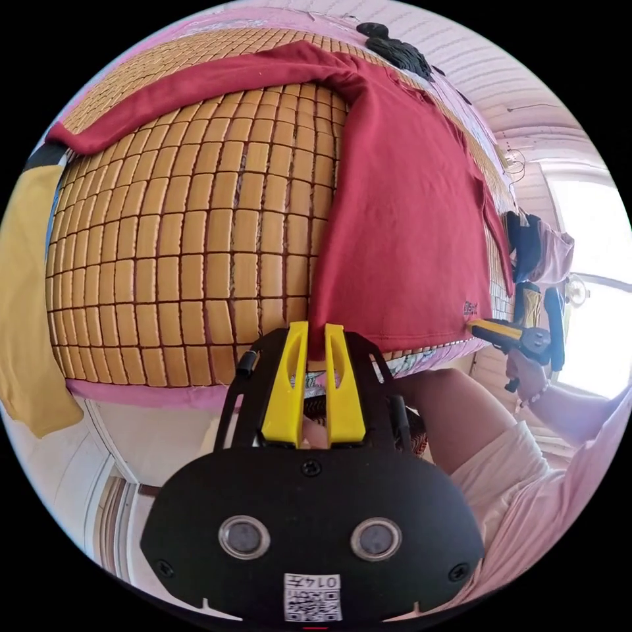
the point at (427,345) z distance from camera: 25 cm
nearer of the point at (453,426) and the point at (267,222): the point at (267,222)
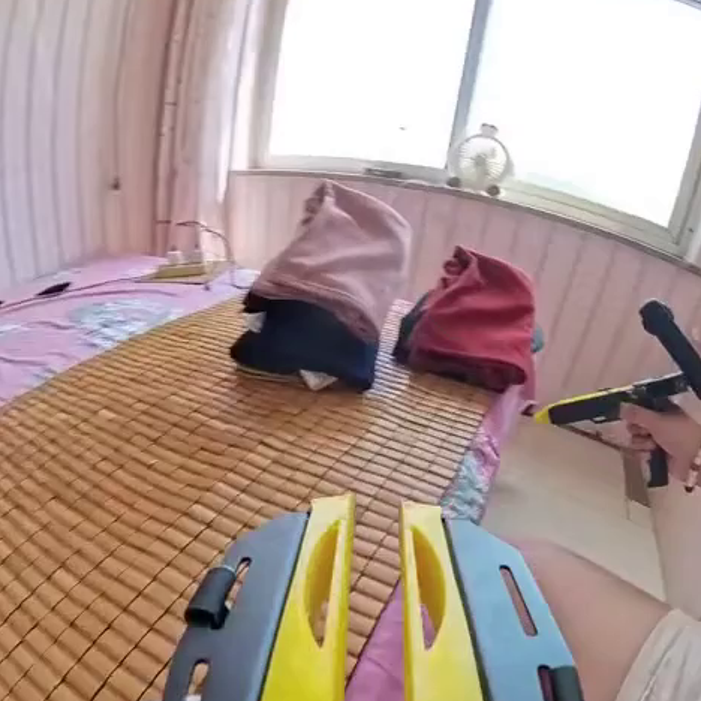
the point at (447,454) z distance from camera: 61 cm
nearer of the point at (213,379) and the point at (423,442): the point at (423,442)
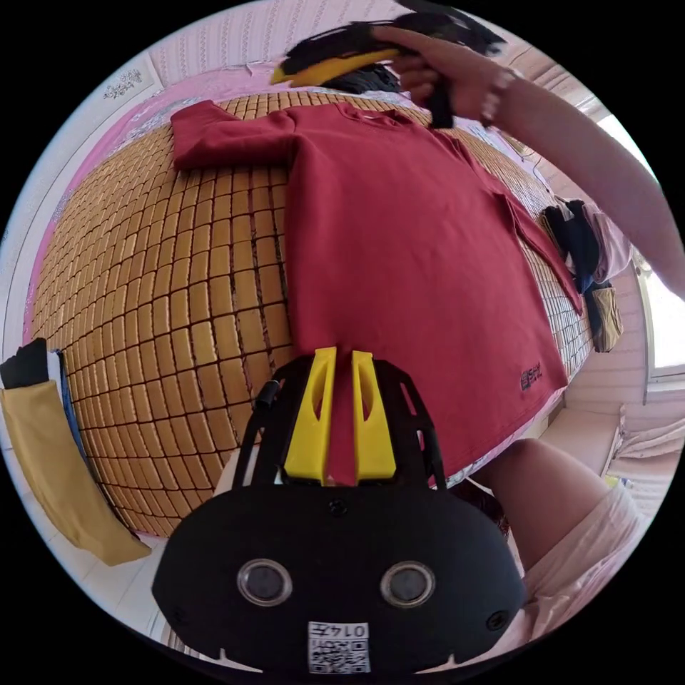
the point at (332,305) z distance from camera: 18 cm
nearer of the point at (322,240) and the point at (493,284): the point at (322,240)
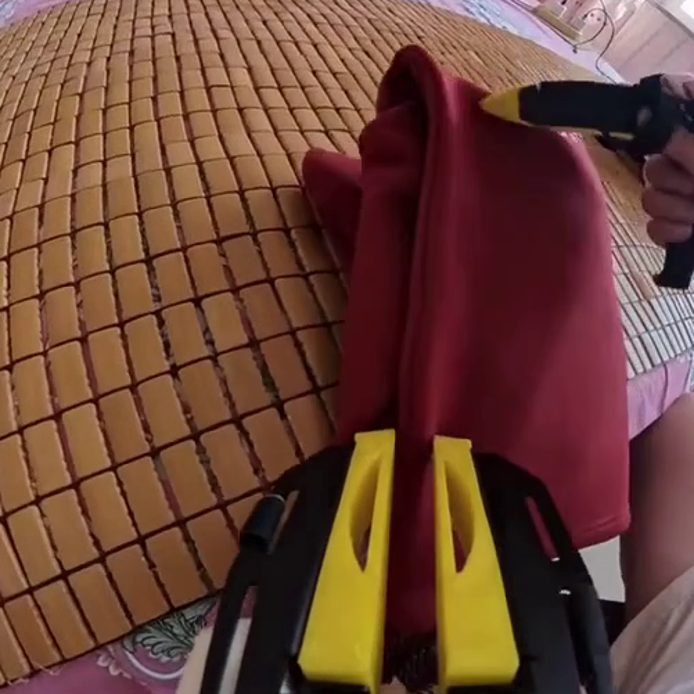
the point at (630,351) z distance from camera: 32 cm
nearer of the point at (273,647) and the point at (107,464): the point at (273,647)
